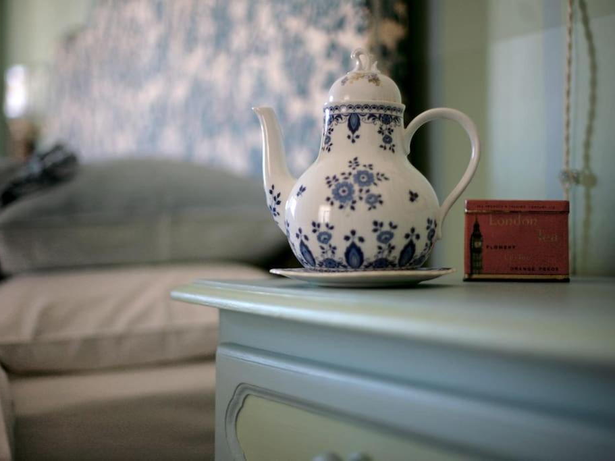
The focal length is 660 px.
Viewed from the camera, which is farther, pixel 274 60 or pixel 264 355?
pixel 274 60

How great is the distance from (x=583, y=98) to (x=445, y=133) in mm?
229

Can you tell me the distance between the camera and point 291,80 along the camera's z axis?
1126mm

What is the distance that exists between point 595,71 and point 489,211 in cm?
20

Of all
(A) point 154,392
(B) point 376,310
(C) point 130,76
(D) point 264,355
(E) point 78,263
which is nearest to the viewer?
(B) point 376,310

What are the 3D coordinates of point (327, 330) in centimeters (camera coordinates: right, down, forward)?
(1, 7, 44)

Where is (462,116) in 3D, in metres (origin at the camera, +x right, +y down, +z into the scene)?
(0.12, -0.09, 0.53)

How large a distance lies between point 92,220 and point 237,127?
44cm

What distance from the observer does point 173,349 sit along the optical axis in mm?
876

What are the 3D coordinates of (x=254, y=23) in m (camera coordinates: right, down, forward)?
(-0.10, -0.39, 1.25)

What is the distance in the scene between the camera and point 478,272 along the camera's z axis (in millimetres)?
592

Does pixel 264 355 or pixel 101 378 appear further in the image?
pixel 101 378

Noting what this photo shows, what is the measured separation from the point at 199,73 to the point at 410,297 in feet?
3.87

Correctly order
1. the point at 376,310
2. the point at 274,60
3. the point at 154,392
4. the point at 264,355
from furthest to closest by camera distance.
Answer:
1. the point at 274,60
2. the point at 154,392
3. the point at 264,355
4. the point at 376,310

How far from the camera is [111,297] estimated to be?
886mm

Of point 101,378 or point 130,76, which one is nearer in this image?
point 101,378

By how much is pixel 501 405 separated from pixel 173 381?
0.58 meters

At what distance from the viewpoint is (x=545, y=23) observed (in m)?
0.72

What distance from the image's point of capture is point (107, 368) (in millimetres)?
862

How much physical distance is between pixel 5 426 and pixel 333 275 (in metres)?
0.46

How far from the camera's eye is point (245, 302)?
480mm

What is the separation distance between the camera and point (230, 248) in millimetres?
1039

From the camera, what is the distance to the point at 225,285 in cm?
53
